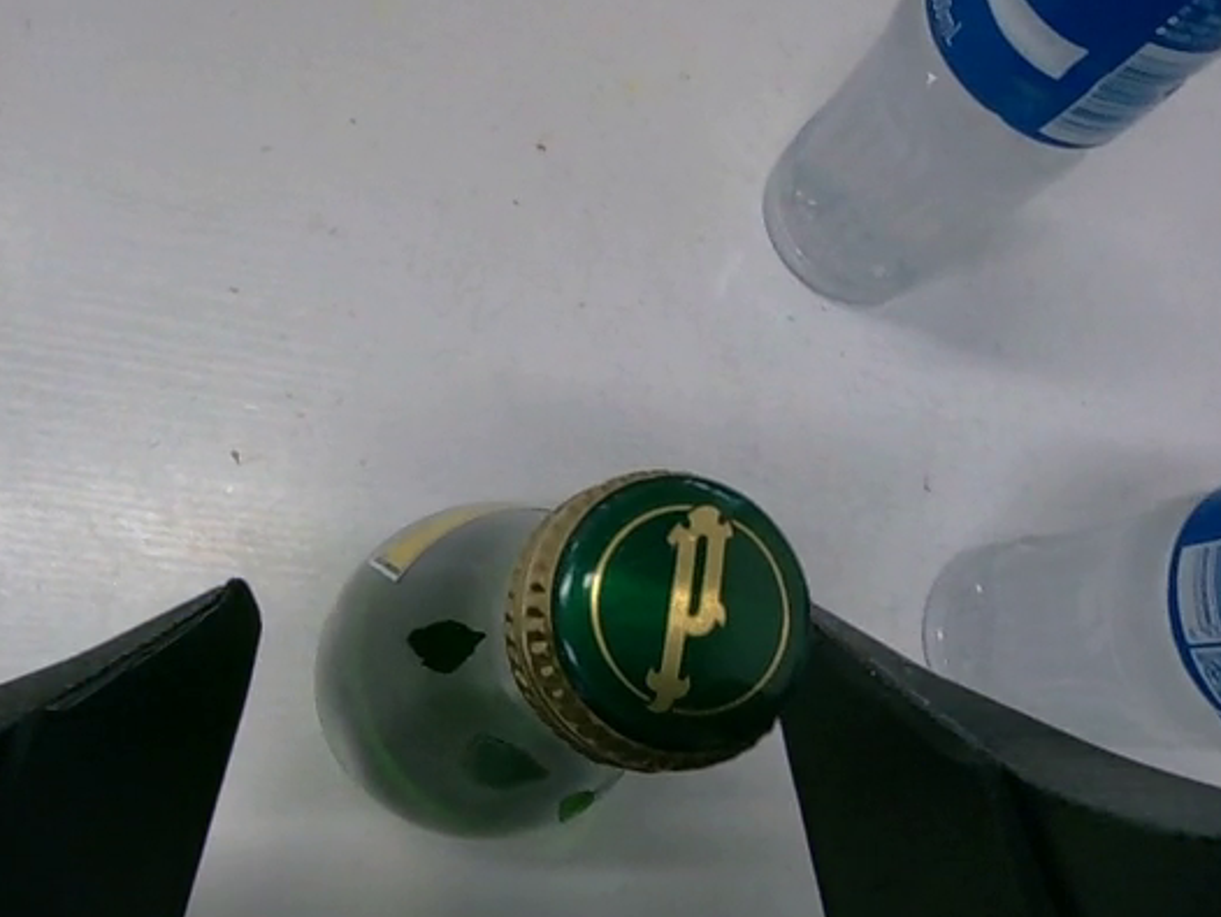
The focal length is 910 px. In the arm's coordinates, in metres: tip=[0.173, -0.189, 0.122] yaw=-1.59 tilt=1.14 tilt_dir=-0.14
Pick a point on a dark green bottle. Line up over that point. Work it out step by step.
Dark green bottle: at (600, 681)
Spot straight below the gripper: (510, 615)
Error right in the picture ≈ -0.006 m, after correcting for the viewing angle (in raw pixels, the point is right of the landing spot)
Error up in the picture ≈ -0.014 m
Picture right, in the arm's axes = (cos(yaw), sin(yaw)) = (cos(-1.59), sin(-1.59)) = (-0.019, -1.000)
Picture up, in the arm's axes = (-sin(yaw), cos(yaw)) = (1.000, -0.019)
Move = error right × picture right + error up × picture up = -0.006 × (-0.019, -1.000) + (-0.014) × (1.000, -0.019) = (-0.014, 0.006) m
New position = tip + move = (0.173, -0.189) + (-0.014, 0.006) = (0.159, -0.183) m
Length of the move = √((-0.014)² + 0.006²) = 0.015 m
Lined up already (within 0.02 m)? 0.015 < 0.02, so yes
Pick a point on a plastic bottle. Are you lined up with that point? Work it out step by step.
Plastic bottle: at (1017, 59)
Spot straight below the gripper: (510, 615)
Error right in the picture ≈ 0.116 m
Error up in the picture ≈ 0.134 m
Picture right, in the arm's axes = (cos(yaw), sin(yaw)) = (cos(-1.59), sin(-1.59)) = (-0.019, -1.000)
Picture up, in the arm's axes = (-sin(yaw), cos(yaw)) = (1.000, -0.019)
Move = error right × picture right + error up × picture up = 0.116 × (-0.019, -1.000) + 0.134 × (1.000, -0.019) = (0.132, -0.119) m
New position = tip + move = (0.173, -0.189) + (0.132, -0.119) = (0.305, -0.308) m
Length of the move = √(0.132² + (-0.119)²) = 0.178 m
Lined up (within 0.02 m)? 0.178 ≥ 0.02, so no
